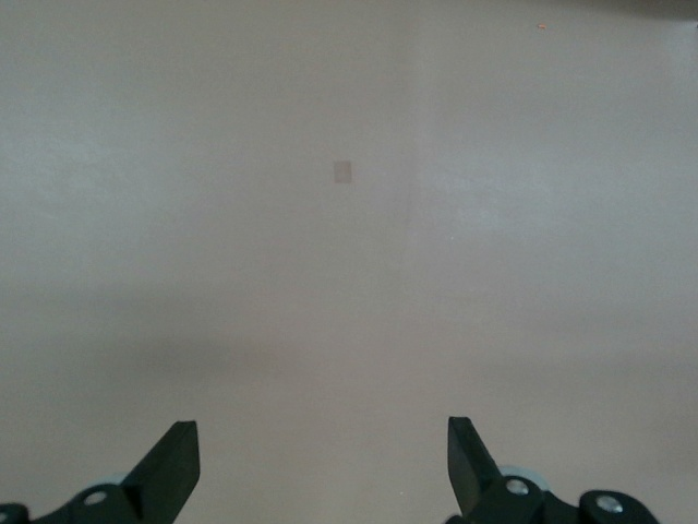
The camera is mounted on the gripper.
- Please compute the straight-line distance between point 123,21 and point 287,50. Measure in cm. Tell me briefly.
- Roughly 21.1 centimetres.
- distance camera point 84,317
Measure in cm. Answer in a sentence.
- It's about 56.9 centimetres away.
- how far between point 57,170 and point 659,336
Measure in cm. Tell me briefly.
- 88.3 centimetres
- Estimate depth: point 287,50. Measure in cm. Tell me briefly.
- Close to 55.7 centimetres.
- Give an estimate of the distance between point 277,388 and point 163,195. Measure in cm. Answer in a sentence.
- I'd say 30.6 centimetres.
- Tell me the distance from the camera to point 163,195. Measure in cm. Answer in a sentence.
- I'd say 56.2 centimetres.
